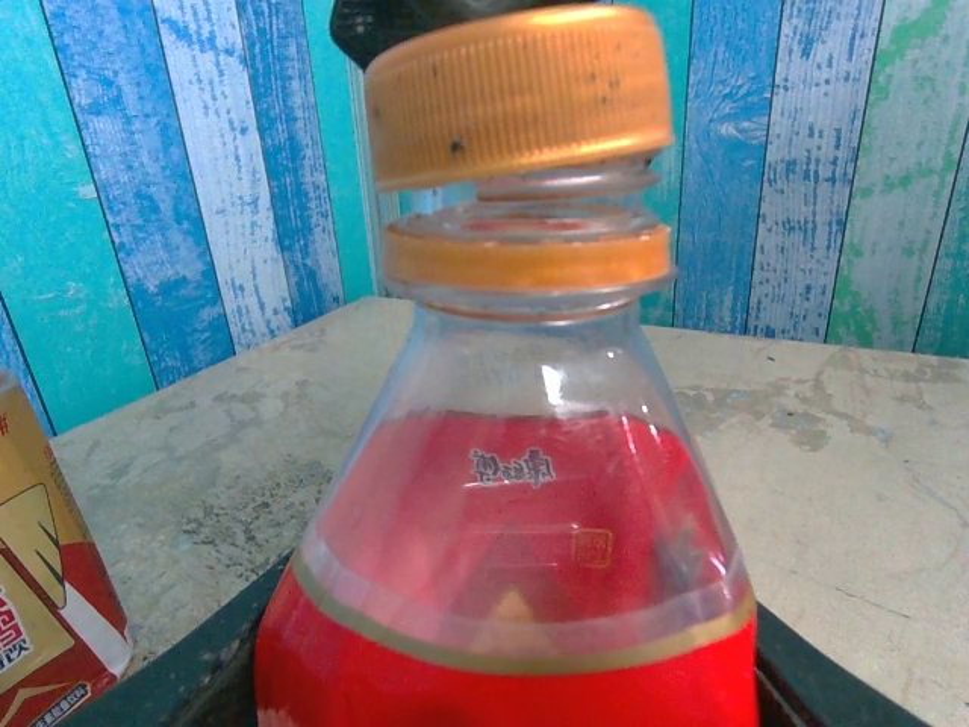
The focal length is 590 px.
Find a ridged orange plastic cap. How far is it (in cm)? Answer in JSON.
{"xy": [560, 87], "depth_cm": 6.5}
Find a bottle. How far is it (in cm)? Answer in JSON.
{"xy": [517, 556], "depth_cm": 6.6}
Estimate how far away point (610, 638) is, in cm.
6.2
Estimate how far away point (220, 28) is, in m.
0.58
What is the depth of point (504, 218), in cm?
7.3
